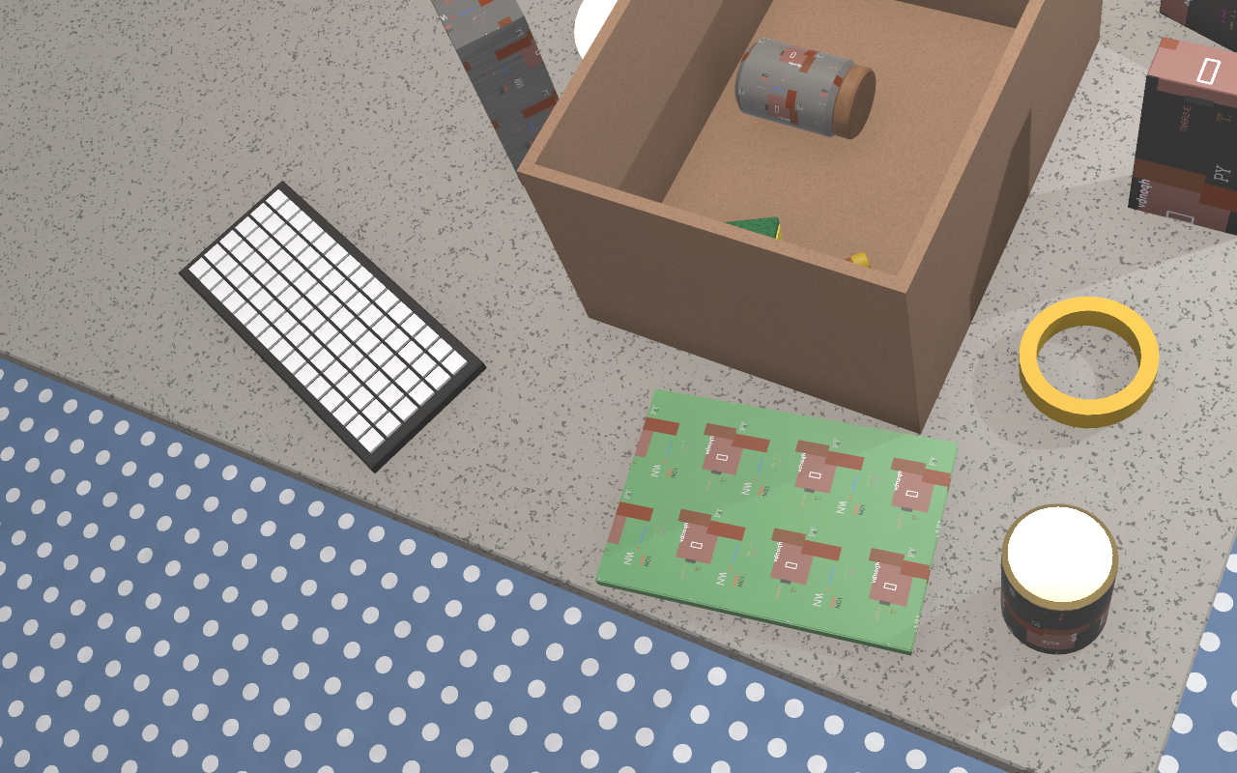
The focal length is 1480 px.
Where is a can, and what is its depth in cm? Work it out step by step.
Pixel: (1057, 578)
Endpoints: (1001, 579), (1114, 579)
Span in the image = 1114 − 1001 = 113 px
Actual span ≈ 7.1 cm
Distance from the camera = focal length × actual span ÷ span in the image = 1480 × 7.1 ÷ 113 = 93.0 cm
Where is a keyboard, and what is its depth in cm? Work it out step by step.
Pixel: (332, 325)
Endpoints: (277, 373), (382, 271)
Span in the image = √((382 − 277)² + (373 − 271)²) = 146 px
Actual span ≈ 12.8 cm
Distance from the camera = focal length × actual span ÷ span in the image = 1480 × 12.8 ÷ 146 = 129.8 cm
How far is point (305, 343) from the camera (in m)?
1.297
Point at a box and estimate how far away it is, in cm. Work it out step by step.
Pixel: (502, 68)
Endpoints: (476, 93), (542, 61)
Span in the image = √((542 − 476)² + (93 − 61)²) = 73 px
Actual span ≈ 6.1 cm
Distance from the camera = focal length × actual span ÷ span in the image = 1480 × 6.1 ÷ 73 = 123.7 cm
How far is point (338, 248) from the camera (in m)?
1.335
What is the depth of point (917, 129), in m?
1.271
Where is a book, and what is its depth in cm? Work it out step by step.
Pixel: (781, 519)
Endpoints: (626, 480), (934, 549)
Span in the image = √((934 − 626)² + (549 − 480)²) = 316 px
Actual span ≈ 24.5 cm
Distance from the camera = focal length × actual span ÷ span in the image = 1480 × 24.5 ÷ 316 = 114.7 cm
